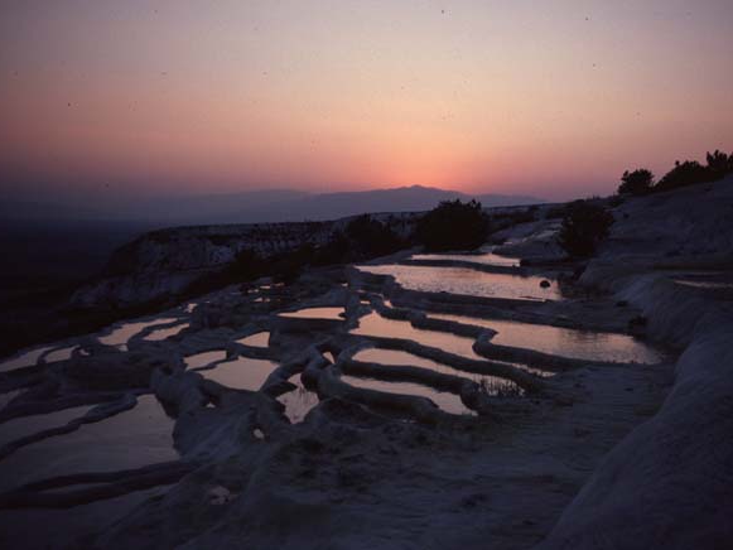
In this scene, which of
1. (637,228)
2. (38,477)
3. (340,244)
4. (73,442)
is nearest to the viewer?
(38,477)

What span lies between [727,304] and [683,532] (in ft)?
32.1

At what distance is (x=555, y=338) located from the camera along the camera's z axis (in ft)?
42.5

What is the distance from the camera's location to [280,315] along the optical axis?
17.7m

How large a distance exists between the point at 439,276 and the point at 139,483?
691 inches

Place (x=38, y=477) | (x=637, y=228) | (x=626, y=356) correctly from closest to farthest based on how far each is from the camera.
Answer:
(x=38, y=477)
(x=626, y=356)
(x=637, y=228)

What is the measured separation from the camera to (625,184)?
57563mm

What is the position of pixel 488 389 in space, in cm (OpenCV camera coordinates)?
(206, 193, 953)

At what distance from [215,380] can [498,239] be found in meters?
33.1

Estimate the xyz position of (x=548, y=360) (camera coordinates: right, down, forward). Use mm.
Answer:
(3517, 1650, 10942)

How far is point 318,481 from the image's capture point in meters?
5.98

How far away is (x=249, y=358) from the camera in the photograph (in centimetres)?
1372

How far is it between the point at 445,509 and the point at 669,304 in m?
10.2

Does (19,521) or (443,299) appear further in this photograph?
(443,299)

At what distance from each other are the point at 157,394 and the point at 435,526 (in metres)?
8.27

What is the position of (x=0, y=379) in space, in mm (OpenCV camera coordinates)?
(-8306, 2363, 12810)

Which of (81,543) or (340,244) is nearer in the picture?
(81,543)

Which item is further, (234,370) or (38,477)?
(234,370)

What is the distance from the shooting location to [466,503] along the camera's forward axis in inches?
206

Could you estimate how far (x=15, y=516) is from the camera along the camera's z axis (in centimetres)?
661

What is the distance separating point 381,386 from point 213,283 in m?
26.6

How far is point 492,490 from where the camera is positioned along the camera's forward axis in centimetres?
552

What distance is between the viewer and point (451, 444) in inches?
277
